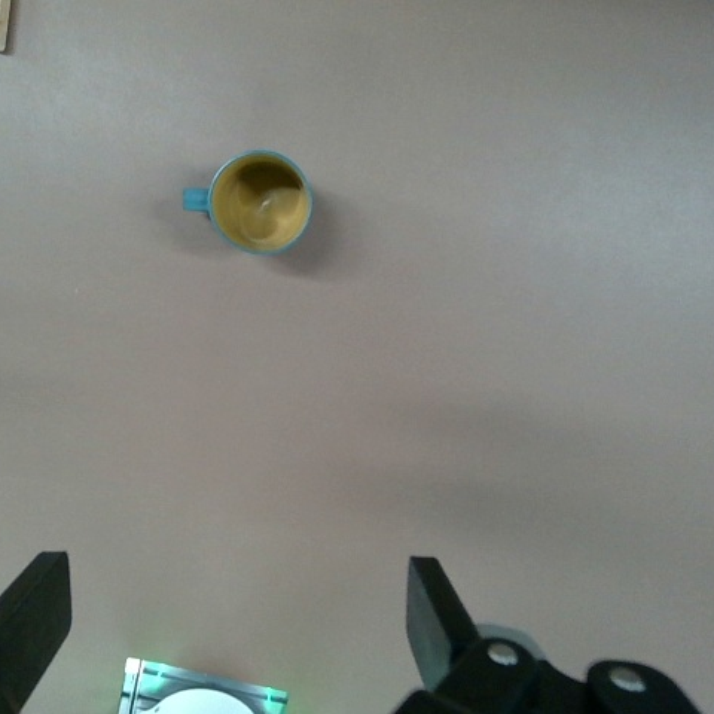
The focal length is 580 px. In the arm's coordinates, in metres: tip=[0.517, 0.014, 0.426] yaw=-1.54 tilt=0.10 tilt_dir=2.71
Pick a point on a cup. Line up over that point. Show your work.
Cup: pixel (256, 201)
Going straight down, the gripper lands at: (284, 334)
Offset right in the picture ~ -0.025 m
Offset up in the picture ~ 0.128 m
Picture right, in the arm's axes = (cos(yaw), sin(yaw)) = (cos(-1.54), sin(-1.54)) = (0.031, -1.000)
Picture up, in the arm's axes = (-sin(yaw), cos(yaw)) = (1.000, 0.031)
Move = offset right * picture right + offset up * picture up = -0.025 * (0.031, -1.000) + 0.128 * (1.000, 0.031) = (0.127, 0.029) m
Target = tip + move = (0.517, 0.014) + (0.127, 0.029) = (0.644, 0.043) m
Length of the move = sqrt(0.127**2 + 0.029**2) = 0.130 m
Already lined up (within 0.02 m)? 0.130 >= 0.02, so no
